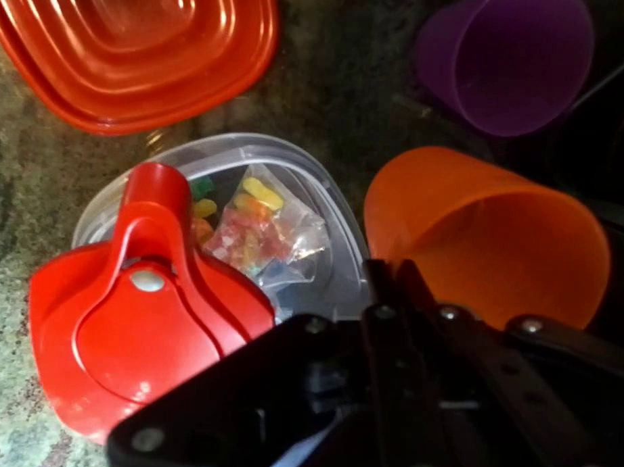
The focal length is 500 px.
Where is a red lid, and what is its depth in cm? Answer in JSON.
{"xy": [131, 65], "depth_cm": 29.8}
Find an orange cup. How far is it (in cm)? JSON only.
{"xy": [501, 238], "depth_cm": 23.2}
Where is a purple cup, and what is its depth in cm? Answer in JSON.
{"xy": [504, 49], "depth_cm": 31.1}
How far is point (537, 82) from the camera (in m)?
0.282
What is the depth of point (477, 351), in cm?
10.5
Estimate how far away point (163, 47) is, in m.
0.298
